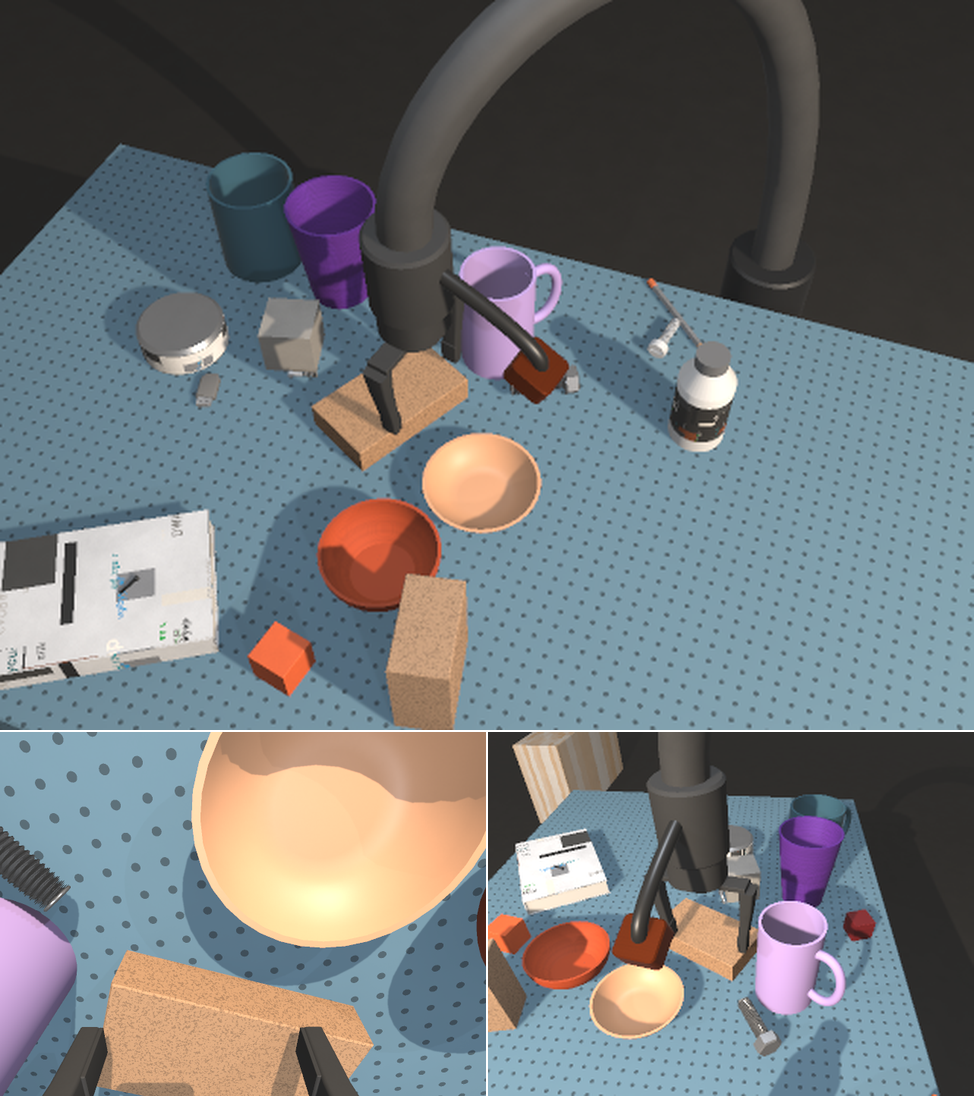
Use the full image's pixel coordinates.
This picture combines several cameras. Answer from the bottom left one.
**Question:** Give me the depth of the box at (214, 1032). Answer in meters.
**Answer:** 0.151

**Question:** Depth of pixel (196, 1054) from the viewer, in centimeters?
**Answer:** 15.6

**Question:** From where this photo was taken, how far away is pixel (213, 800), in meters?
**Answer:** 0.112

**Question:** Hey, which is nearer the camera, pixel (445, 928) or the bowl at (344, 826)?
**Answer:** bowl at (344, 826)

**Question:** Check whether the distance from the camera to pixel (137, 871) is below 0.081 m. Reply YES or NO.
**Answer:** NO

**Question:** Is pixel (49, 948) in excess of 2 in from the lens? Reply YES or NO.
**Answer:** YES

